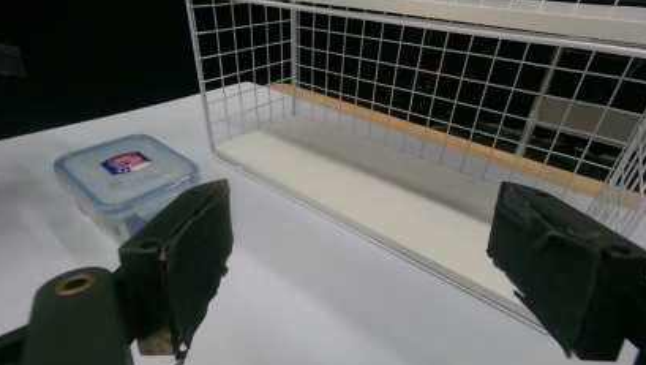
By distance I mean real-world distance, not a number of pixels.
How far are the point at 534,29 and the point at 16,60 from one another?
40.2cm

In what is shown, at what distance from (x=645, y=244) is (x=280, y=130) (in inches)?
16.61

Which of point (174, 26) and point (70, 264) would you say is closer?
point (70, 264)

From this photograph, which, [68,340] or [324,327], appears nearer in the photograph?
[68,340]

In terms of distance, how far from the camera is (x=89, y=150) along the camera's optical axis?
33.9 centimetres

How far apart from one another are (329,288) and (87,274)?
22.2 cm

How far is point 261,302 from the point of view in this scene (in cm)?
25.6

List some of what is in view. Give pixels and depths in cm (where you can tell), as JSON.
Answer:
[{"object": "container", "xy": [127, 180], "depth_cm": 29.6}, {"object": "wire rack", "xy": [433, 90]}]

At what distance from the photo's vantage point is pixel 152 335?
0.067 metres

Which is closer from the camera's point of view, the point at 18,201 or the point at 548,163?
the point at 18,201

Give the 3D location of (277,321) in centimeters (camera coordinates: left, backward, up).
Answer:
(3.2, -24.3, -9.9)

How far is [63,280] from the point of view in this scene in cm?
6.2

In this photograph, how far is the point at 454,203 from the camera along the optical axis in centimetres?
35.1

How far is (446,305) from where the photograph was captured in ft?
0.849

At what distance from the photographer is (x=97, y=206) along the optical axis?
0.882ft

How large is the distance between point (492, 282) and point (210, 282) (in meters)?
0.246

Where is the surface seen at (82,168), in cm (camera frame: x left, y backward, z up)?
(21.8, -31.2, 1.3)

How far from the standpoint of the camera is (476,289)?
0.867 ft
